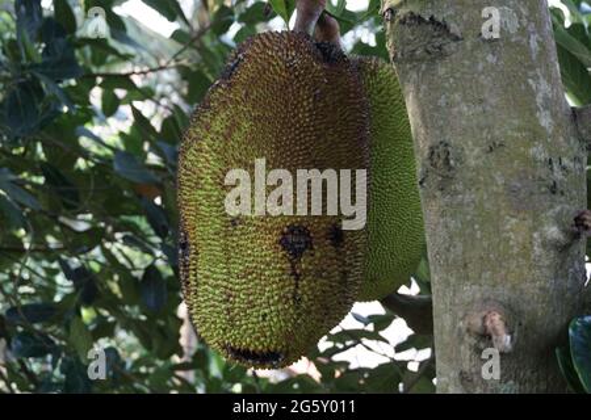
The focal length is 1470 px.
2 ft: is the jackfruit at 269,255 wider than that?
No
How far is the jackfruit at 269,255 from me, looking through this camera? Roughly is fine.
About 6 ft.
Kindly provide the distance between the green leaf at 32,313 and the knot on tree trunk at 493,327. Roughly is fine.
I get 5 ft.
ok so the knot on tree trunk at 493,327 and the green leaf at 32,313, which one is further away from the camera in this shot
The green leaf.
Could a parallel gripper set to 0.3 ft close around the knot on tree trunk at 493,327?
Yes
